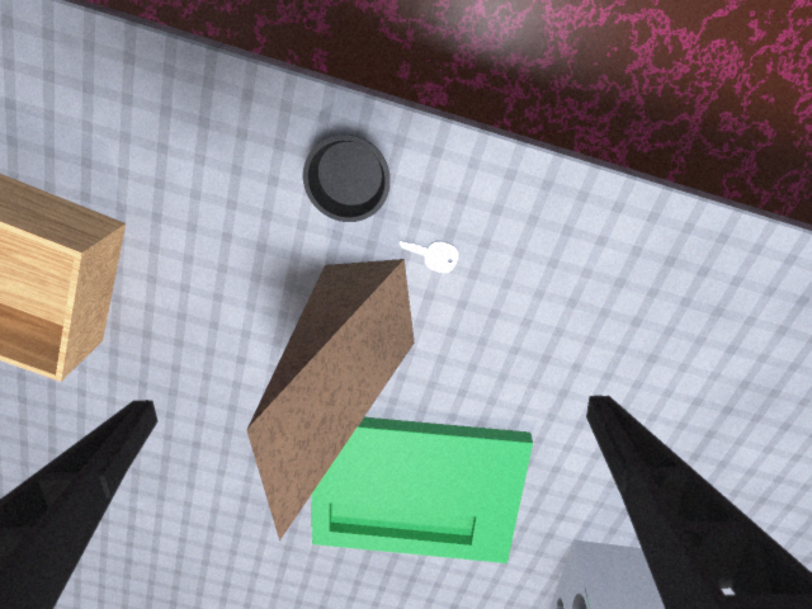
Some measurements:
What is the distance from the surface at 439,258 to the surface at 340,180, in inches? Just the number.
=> 3.6
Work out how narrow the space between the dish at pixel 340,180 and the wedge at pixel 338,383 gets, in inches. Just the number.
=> 1.5
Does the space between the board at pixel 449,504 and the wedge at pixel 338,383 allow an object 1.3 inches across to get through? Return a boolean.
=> True
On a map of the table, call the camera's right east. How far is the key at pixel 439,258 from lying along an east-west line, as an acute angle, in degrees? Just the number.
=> 20
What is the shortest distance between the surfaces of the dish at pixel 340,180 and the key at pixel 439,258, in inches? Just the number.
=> 1.3
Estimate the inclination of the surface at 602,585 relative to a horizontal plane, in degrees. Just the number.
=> 90
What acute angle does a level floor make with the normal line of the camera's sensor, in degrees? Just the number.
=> 62
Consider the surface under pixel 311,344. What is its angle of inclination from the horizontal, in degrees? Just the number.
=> 90
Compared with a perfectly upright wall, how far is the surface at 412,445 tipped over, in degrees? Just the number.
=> 90
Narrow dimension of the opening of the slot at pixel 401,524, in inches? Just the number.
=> 1.5
